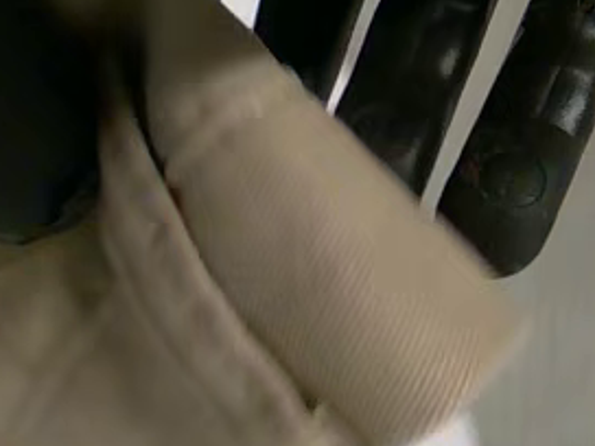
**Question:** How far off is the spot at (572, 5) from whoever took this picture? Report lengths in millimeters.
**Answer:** It's about 124 mm away.

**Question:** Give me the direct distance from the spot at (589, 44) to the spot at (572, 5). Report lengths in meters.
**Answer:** The distance is about 0.006 m.

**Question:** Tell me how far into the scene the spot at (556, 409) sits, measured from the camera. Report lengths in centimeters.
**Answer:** I'd estimate 68.5 cm.

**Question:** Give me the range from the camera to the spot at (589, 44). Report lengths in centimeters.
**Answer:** Roughly 12.4 cm from the viewpoint.

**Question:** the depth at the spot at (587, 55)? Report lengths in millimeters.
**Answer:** 124 mm, roughly.

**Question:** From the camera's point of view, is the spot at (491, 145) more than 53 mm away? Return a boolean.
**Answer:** true

